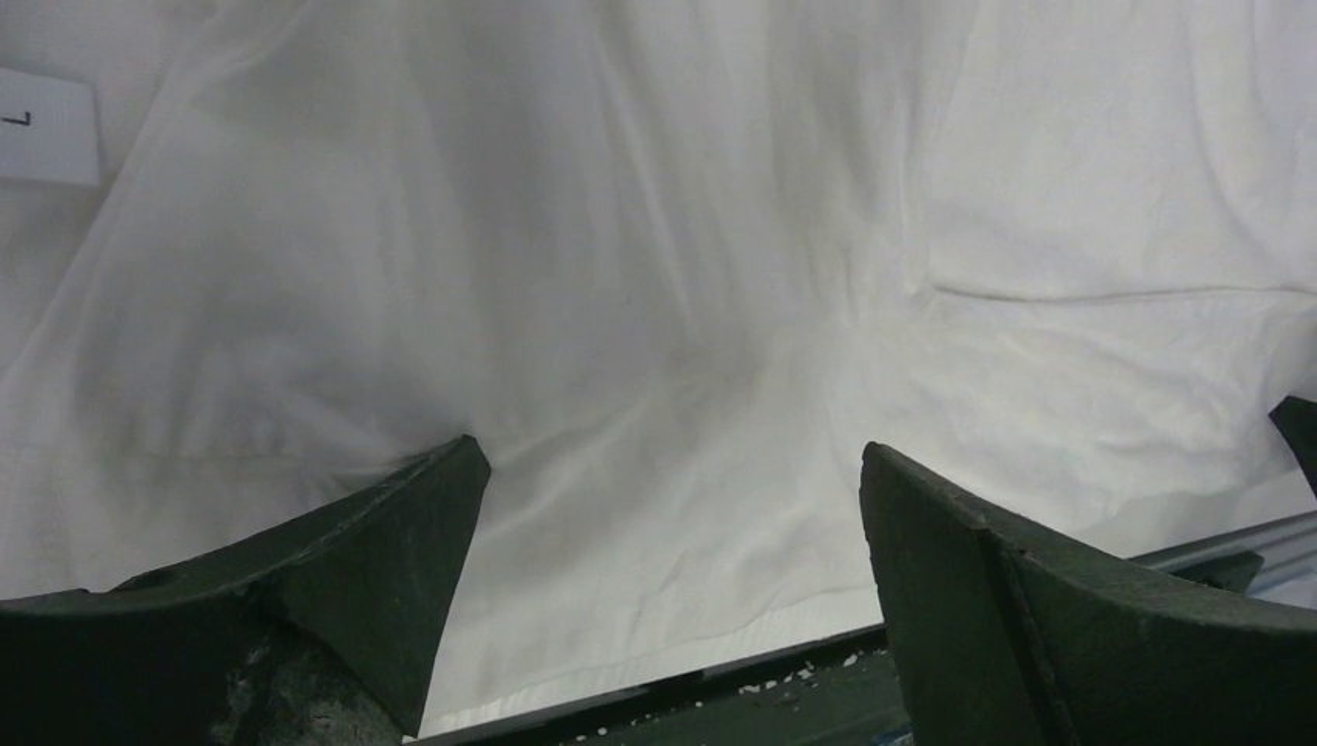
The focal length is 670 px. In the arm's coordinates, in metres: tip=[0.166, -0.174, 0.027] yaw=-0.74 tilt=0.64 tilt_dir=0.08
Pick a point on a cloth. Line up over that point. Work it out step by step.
Cloth: at (684, 244)
Where the gripper would land: (624, 415)
Error right in the image ≈ 0.015 m
Error up in the image ≈ 0.042 m
Image right, in the arm's axes = (cos(yaw), sin(yaw)) = (cos(-0.74), sin(-0.74)) = (0.738, -0.674)
Image up, in the arm's axes = (-sin(yaw), cos(yaw)) = (0.674, 0.738)
Move = error right × image right + error up × image up = 0.015 × (0.738, -0.674) + 0.042 × (0.674, 0.738) = (0.039, 0.021) m
New position = tip + move = (0.166, -0.174) + (0.039, 0.021) = (0.205, -0.153) m
Distance to move = √(0.039² + 0.021²) = 0.044 m
Lined up before the move (within 0.02 m)? 0.044 ≥ 0.02, so no
